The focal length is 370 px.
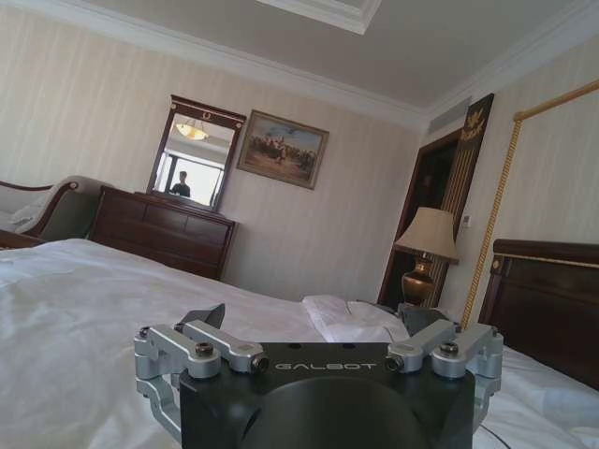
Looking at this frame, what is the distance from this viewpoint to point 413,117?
3.786 m

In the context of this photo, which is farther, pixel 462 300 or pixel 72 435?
pixel 462 300

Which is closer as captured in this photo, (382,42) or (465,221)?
(465,221)

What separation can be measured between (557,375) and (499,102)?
1.905 meters

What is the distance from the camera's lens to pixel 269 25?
9.925 ft

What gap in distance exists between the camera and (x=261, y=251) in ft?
11.981

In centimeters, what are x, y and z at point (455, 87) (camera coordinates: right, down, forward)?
(140.3, -122.2, 316.8)

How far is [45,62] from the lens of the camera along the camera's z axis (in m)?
3.465

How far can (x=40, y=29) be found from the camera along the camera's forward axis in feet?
11.358

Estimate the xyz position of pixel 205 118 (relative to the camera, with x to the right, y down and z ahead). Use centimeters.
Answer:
(-86.5, -106.1, 355.1)

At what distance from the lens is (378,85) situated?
3.506 meters

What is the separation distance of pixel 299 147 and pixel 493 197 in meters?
1.946

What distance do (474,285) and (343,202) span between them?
1.745 metres

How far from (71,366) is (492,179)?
2.445 meters

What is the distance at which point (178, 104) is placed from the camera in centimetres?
350.2

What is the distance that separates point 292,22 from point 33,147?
2675 millimetres

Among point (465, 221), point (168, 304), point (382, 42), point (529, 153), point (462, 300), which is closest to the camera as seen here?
point (168, 304)

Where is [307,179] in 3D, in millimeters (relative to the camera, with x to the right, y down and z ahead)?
(130, -484, 3684)

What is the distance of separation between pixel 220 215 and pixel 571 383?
2.682 m

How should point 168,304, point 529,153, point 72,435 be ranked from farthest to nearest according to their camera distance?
1. point 529,153
2. point 168,304
3. point 72,435

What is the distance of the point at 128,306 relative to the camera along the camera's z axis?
941 mm

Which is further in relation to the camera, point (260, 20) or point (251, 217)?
point (251, 217)

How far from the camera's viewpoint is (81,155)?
349.2 cm
